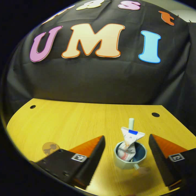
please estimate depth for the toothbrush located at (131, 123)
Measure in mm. 168 millimetres
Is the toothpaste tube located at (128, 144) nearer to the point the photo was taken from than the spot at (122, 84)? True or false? true
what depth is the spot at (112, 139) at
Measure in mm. 282 millimetres
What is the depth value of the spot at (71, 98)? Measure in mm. 590 millimetres
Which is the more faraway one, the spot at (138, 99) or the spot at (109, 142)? the spot at (138, 99)
